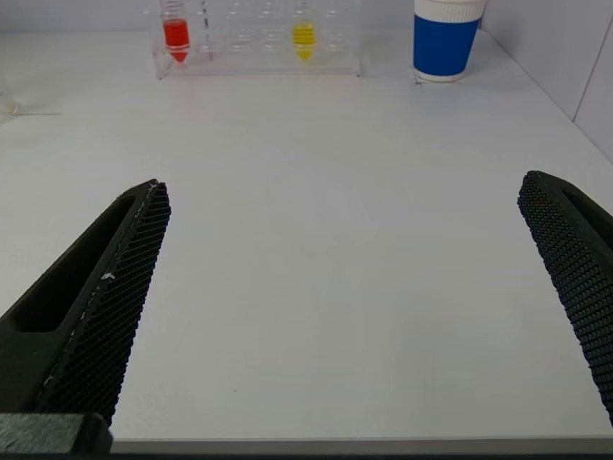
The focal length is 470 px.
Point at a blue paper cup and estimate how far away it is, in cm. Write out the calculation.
Pixel: (449, 2)
Edges: (413, 31), (475, 32)
Span in pixels = sqrt((475 - 413)**2 + (32 - 31)**2) = 62 px
Physical span ~ 6.2 cm
Distance = focal length * physical span / span in pixels = 470 * 6.2 / 62 = 47.0 cm
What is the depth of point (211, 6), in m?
0.66
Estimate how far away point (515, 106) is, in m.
0.47
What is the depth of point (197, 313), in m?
0.27
